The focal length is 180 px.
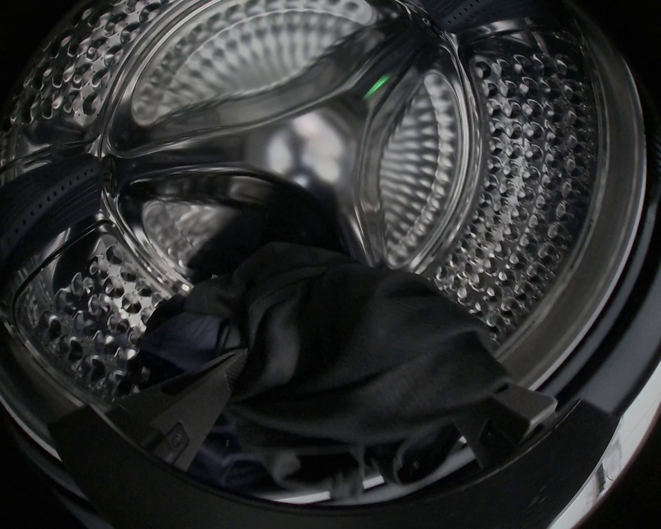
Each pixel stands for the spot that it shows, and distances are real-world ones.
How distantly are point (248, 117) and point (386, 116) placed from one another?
123 mm

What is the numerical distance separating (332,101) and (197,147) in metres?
0.123

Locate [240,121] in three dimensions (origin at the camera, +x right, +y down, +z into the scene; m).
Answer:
(-0.074, -0.116, 0.112)

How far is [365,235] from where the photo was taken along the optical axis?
0.197m

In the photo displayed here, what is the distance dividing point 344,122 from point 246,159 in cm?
8.9

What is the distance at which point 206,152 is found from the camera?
0.401 ft

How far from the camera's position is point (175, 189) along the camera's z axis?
13.6 centimetres

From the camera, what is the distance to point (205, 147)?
0.119 meters

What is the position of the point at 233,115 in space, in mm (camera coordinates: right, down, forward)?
(-79, -122, 108)

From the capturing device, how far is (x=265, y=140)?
0.125 metres

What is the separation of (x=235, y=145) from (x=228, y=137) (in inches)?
0.40

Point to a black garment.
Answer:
[358,337]

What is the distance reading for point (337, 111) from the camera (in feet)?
0.392

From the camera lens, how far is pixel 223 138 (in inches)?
4.64

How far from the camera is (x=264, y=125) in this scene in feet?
0.389
